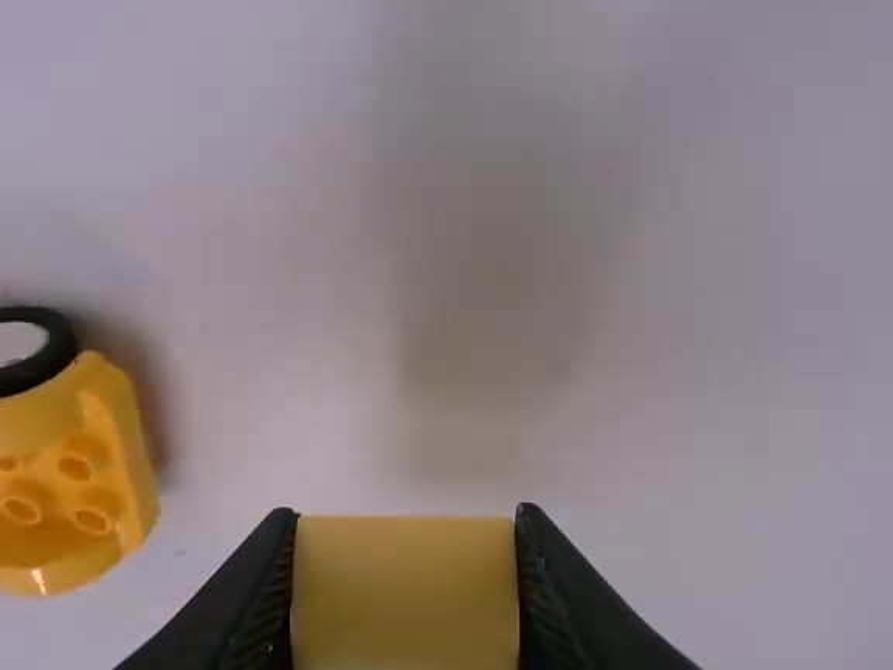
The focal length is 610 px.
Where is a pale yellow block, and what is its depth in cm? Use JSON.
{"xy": [402, 597], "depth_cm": 8.2}
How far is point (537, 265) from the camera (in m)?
0.111
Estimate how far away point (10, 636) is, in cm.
20.7
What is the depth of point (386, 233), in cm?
11.0
